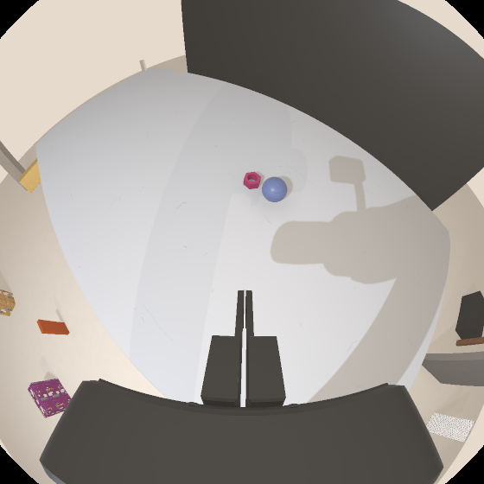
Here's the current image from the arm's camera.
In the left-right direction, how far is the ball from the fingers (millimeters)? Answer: 41 mm to the right.
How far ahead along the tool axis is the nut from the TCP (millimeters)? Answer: ~219 mm.
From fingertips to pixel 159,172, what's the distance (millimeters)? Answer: ~294 mm.
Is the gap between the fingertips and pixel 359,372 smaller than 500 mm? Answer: Yes.
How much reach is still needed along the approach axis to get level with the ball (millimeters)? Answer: ~166 mm.
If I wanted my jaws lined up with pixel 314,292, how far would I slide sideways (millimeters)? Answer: 96 mm to the right.
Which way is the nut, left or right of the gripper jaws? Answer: Right.
